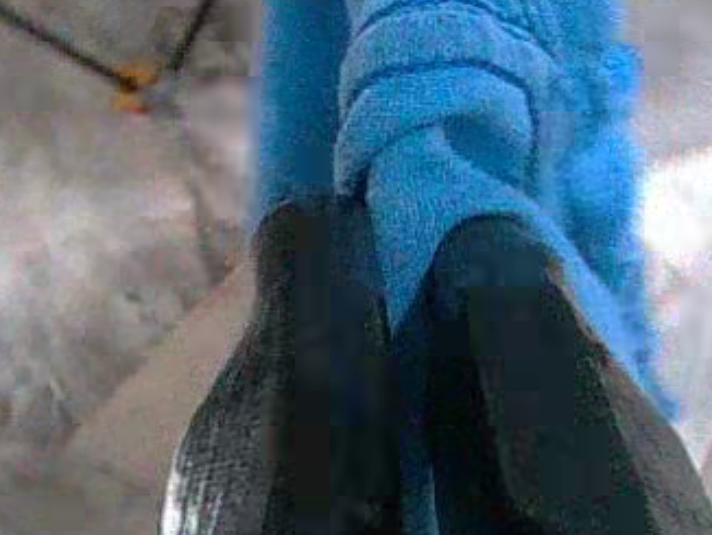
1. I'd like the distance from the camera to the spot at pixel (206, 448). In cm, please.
6.6 centimeters
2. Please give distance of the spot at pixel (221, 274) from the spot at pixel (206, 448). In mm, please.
962 millimeters
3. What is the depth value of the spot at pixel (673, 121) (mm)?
834 millimeters
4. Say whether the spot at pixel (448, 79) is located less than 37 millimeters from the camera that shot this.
nope
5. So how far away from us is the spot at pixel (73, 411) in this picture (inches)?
41.6 inches
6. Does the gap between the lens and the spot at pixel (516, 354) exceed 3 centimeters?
yep
